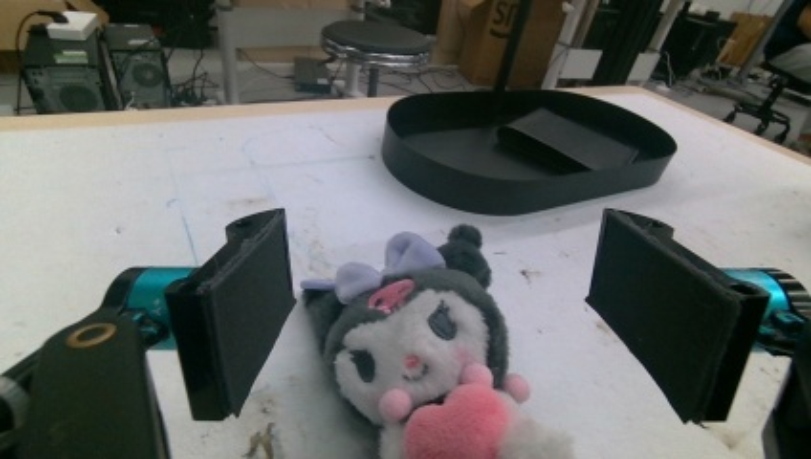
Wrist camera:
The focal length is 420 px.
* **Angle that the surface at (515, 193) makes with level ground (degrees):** 88°
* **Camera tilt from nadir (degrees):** 53°
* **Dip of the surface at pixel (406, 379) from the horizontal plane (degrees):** 38°
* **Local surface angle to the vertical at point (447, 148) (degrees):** 88°
